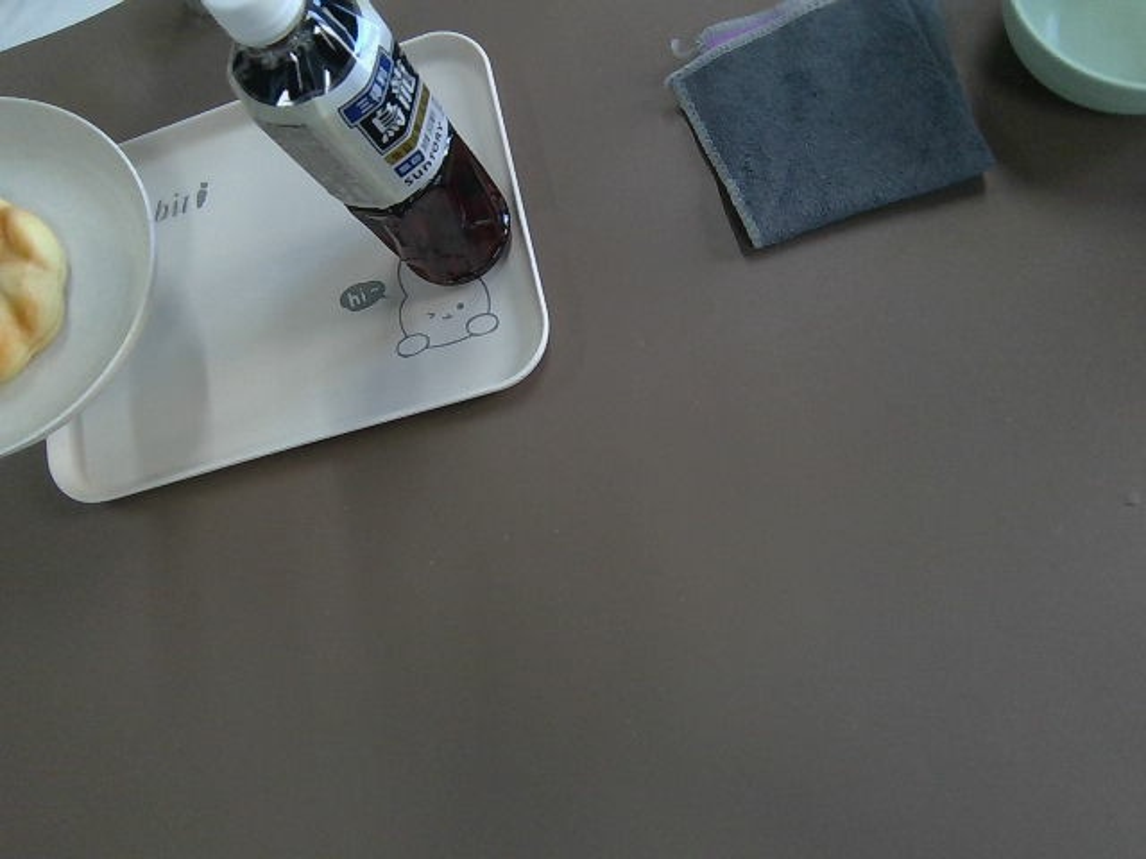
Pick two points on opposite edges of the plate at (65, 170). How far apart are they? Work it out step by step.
True span ~ 15.8 cm
Edge pixels: (76, 117), (76, 412)
Apparent span = 412 - 117 = 295 px
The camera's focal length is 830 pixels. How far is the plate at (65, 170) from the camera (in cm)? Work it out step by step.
Distance = focal length * true span / apparent span = 830 * 15.8 / 295 = 44.5 cm
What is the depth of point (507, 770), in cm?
40.7
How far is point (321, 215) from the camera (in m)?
0.49
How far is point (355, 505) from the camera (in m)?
0.45
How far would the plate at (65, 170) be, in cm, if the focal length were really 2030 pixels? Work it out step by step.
Distance = focal length * true span / apparent span = 2030 * 15.8 / 295 = 108.7 cm
